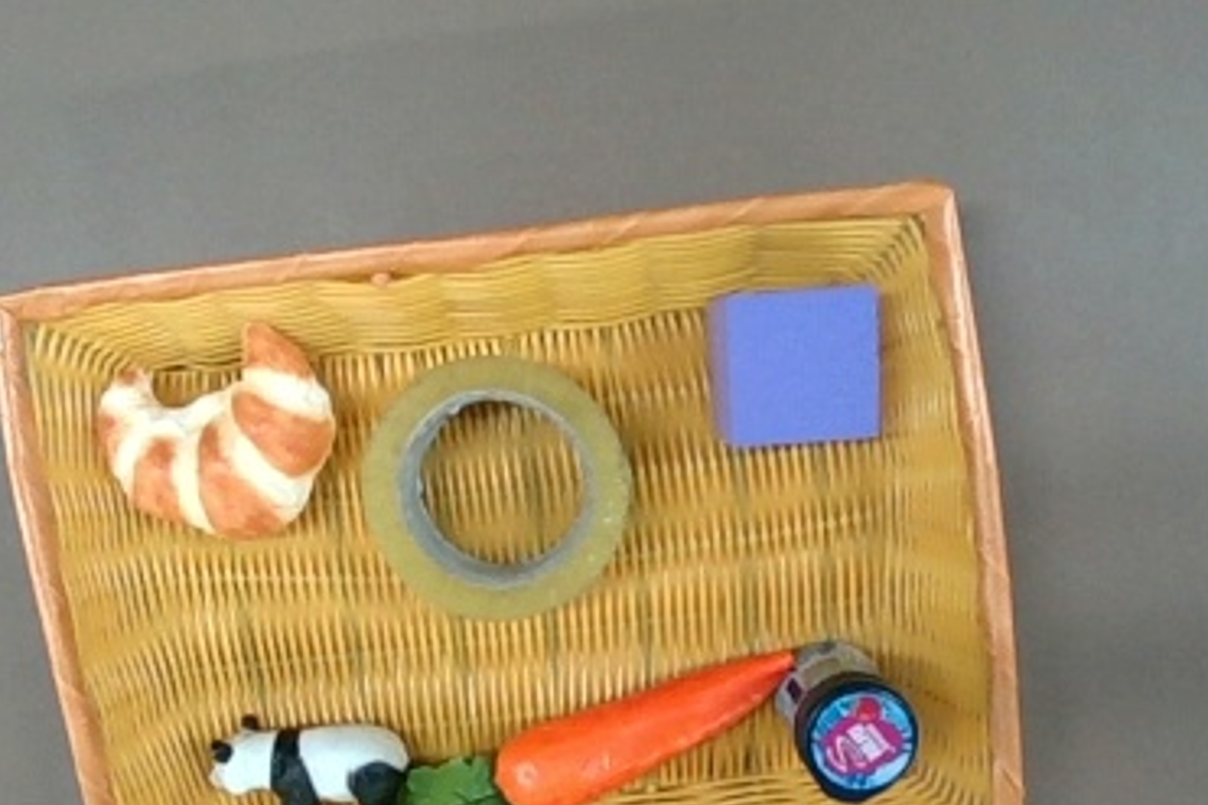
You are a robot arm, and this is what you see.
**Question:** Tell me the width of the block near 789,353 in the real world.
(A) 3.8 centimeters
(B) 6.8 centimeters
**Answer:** (B)

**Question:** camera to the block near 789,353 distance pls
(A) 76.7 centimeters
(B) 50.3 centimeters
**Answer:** (B)

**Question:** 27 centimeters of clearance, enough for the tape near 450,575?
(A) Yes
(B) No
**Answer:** (A)

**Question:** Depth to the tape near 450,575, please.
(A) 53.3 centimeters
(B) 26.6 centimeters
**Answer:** (A)

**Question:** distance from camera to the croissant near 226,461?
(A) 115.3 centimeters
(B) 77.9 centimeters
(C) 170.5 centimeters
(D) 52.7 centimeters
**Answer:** (D)

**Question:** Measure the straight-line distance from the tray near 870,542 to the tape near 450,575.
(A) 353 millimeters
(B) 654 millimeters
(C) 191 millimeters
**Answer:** (C)

